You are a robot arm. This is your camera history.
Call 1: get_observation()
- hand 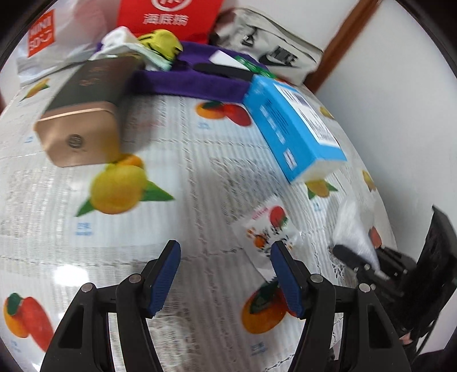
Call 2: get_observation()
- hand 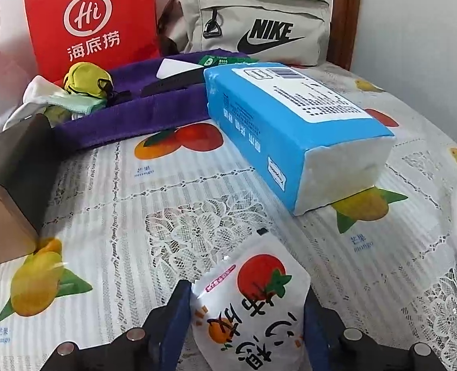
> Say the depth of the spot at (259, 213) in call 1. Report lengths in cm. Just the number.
15.4
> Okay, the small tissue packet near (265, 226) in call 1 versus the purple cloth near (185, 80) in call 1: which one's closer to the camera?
small tissue packet
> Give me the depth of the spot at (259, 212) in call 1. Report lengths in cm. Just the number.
15.4
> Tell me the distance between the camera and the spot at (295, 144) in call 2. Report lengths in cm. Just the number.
12.4
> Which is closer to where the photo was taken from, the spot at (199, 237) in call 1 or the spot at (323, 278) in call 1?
spot at (323, 278) in call 1
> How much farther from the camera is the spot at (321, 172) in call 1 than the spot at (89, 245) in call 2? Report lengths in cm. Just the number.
5.8
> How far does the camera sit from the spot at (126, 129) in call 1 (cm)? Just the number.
15.9
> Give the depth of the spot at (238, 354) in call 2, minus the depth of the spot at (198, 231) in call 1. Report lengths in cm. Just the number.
-5.0
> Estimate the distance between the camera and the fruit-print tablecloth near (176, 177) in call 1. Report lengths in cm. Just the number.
15.5
